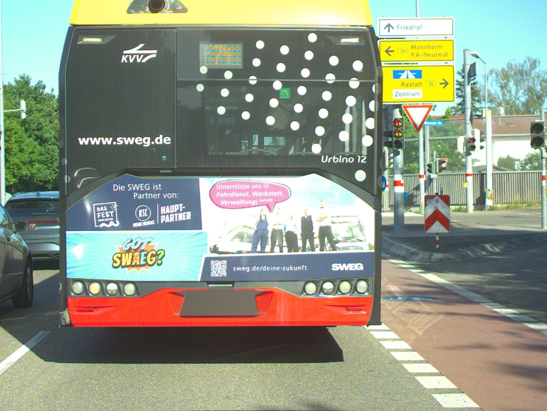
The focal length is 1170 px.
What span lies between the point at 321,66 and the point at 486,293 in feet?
28.1

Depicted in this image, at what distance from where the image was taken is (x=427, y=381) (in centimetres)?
922

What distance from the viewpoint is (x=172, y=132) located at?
354 inches

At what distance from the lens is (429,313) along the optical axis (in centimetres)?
1395

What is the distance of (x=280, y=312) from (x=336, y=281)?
501mm

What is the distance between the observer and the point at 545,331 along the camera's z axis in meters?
12.4

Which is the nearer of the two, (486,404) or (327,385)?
(486,404)

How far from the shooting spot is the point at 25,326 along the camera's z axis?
12597 millimetres

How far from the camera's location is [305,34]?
29.7 ft

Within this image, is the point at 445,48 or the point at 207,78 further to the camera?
the point at 445,48

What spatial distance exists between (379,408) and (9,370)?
127 inches

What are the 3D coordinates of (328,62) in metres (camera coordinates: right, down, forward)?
(0.43, -1.09, 9.01)

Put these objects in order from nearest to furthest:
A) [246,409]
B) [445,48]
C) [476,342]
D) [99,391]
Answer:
[246,409] < [99,391] < [476,342] < [445,48]

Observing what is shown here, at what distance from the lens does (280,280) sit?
9056 millimetres

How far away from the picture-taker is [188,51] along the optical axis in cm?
899

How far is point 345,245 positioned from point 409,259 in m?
14.4

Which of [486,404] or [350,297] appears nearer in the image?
[486,404]

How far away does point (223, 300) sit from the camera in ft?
30.3

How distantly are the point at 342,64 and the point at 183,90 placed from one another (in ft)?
4.10

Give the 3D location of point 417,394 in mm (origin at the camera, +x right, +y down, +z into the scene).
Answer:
(1049, 1368, 8562)

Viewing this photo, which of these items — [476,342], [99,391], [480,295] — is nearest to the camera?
[99,391]

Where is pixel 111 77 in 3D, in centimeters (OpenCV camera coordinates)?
(-125, -98, 904)

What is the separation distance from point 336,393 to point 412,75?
2284 centimetres
